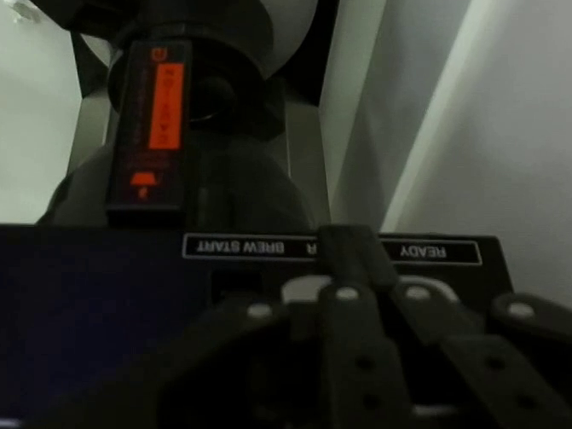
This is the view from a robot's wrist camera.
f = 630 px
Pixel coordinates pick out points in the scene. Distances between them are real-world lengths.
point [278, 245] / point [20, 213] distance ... 63.4 cm
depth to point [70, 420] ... 8.9 cm
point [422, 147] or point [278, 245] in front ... Point [278, 245]
